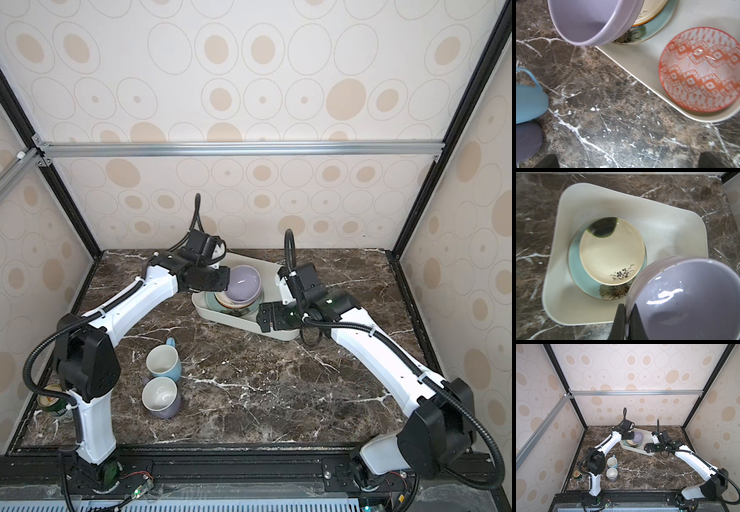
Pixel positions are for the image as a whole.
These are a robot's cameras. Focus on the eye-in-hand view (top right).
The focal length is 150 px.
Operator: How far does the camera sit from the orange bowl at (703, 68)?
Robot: 0.254 m
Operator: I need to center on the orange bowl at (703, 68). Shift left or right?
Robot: Right
